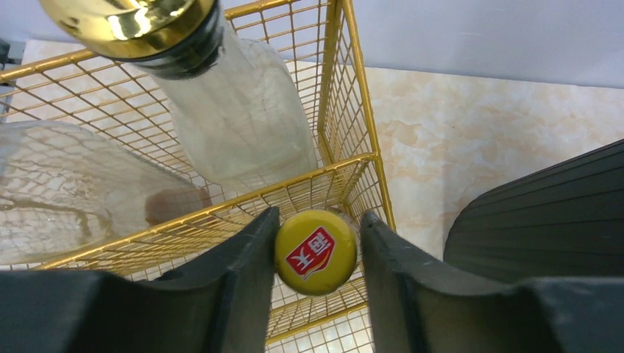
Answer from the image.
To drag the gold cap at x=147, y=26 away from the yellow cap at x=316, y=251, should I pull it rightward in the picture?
no
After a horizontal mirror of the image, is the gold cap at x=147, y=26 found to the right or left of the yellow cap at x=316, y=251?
right
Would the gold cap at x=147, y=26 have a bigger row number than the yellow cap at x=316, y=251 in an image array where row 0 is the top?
no
